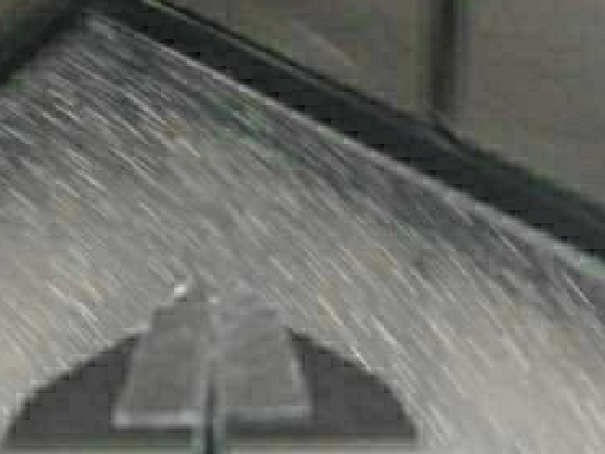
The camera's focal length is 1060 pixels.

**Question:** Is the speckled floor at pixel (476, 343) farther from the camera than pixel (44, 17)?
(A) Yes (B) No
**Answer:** (B)

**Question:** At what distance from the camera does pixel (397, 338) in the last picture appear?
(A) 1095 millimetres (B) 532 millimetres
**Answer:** (A)

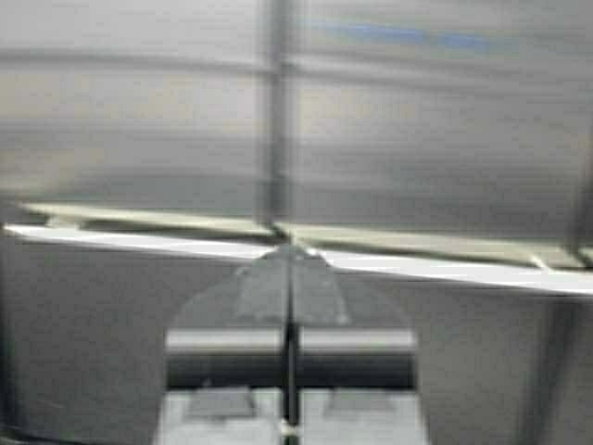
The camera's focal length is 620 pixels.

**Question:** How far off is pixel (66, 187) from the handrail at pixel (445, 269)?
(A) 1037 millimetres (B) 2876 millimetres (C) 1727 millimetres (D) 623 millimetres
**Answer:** (D)

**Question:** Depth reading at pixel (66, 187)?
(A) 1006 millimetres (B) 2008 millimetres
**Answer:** (A)

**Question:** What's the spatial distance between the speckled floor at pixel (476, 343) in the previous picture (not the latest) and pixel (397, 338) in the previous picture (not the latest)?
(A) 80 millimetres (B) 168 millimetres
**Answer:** (A)

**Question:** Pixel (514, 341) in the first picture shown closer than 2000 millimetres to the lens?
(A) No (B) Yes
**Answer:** (B)

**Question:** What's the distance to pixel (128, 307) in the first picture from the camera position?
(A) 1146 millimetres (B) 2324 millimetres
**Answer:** (A)

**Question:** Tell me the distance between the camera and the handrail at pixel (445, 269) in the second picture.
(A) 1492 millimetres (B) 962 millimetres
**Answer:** (B)

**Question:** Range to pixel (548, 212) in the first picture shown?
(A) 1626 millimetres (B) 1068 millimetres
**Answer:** (B)

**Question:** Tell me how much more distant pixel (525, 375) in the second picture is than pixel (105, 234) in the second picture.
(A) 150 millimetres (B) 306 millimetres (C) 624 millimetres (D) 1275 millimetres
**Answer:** (A)

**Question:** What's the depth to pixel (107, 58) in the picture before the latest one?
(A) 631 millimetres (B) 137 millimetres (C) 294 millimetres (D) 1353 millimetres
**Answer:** (D)

